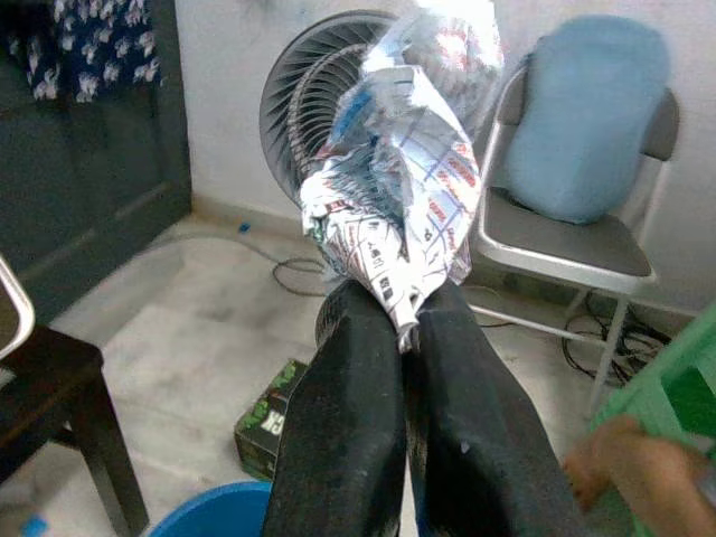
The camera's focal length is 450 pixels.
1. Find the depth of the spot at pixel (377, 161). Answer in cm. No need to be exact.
About 10 centimetres from the camera.
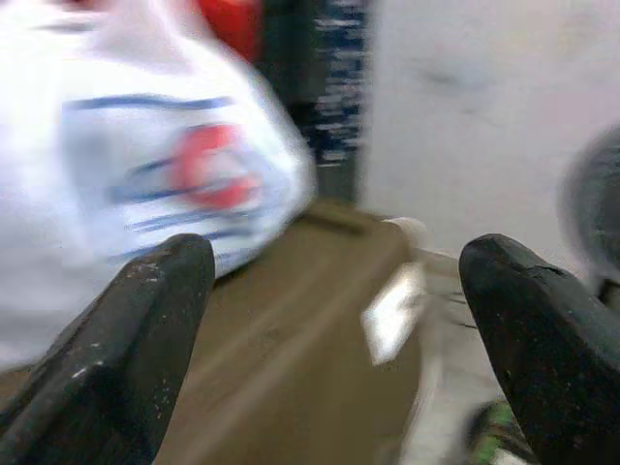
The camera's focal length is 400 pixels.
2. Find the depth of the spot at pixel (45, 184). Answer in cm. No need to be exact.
About 23 centimetres from the camera.
